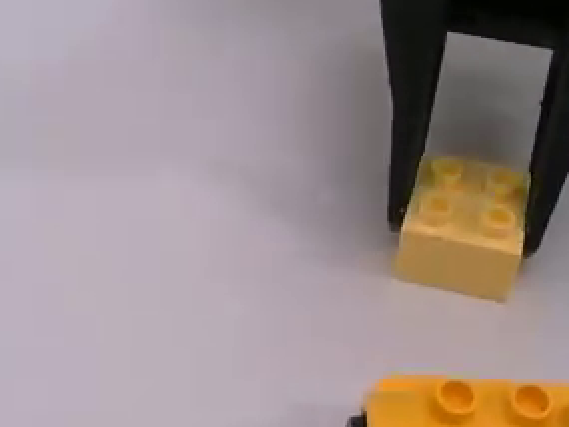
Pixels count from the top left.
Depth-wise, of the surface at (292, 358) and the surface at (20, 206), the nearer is the surface at (292, 358).
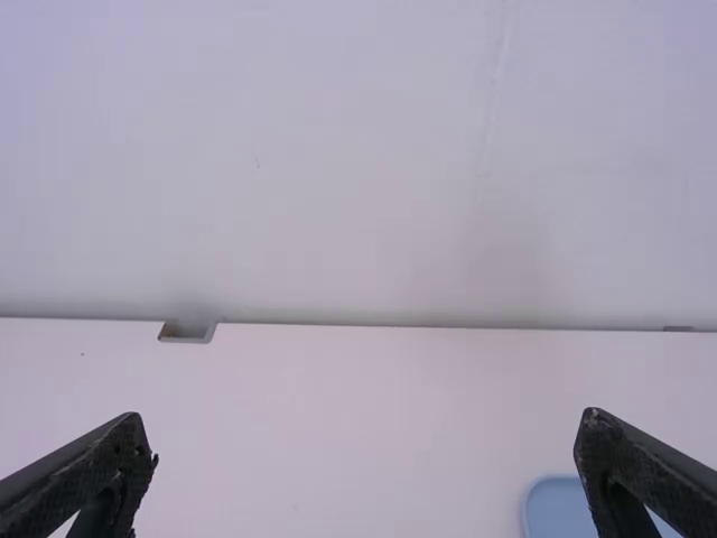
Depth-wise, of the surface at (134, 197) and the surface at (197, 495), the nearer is the surface at (197, 495).
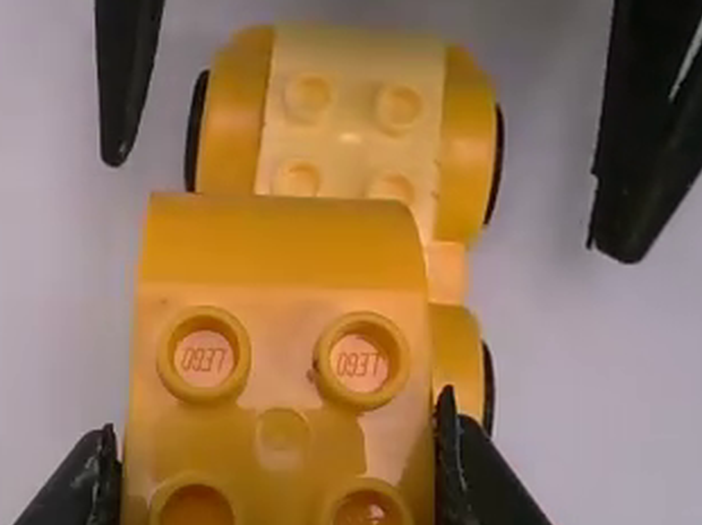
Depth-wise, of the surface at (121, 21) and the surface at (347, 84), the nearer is the surface at (121, 21).
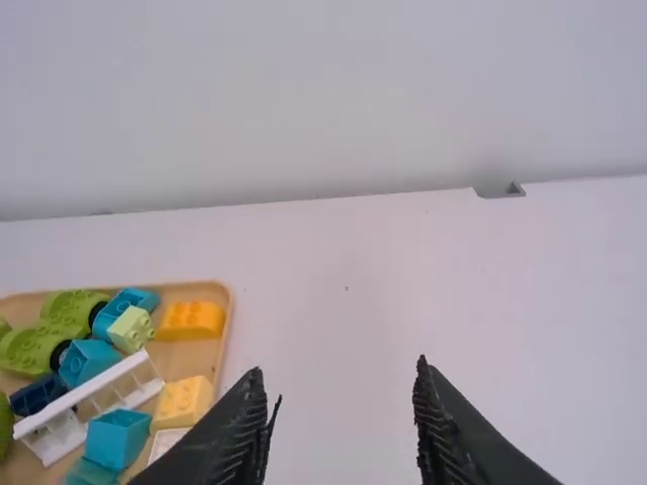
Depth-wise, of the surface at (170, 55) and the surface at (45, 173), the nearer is the surface at (170, 55).
